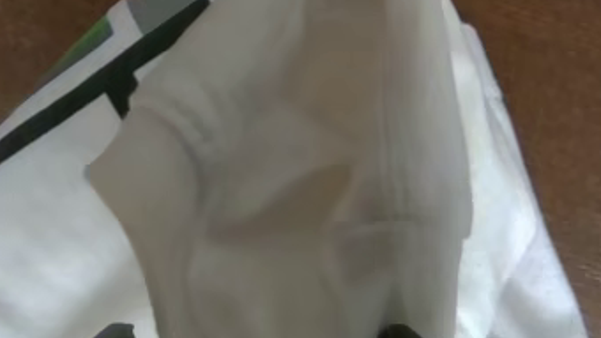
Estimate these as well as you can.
Q1. In this picture, how far from the camera is pixel [195, 126] (mm)? Digits only.
A1. 107

Q2. Which is the closer of the two, pixel [545, 59] or pixel [380, 324]?
A2. pixel [380, 324]

Q3. Give me the direct distance from pixel [361, 216] to pixel [545, 59]. Measure in mm. Digits only.
A3. 100

Q4. Not the pixel distance, the real one: how far is pixel [380, 324] from pixel [195, 126] (mm)? Digits only.
A4. 48

Q5. how much further is pixel [39, 262] than pixel [361, 216] from the cam
Measure in mm. Digits only.
A5. 33

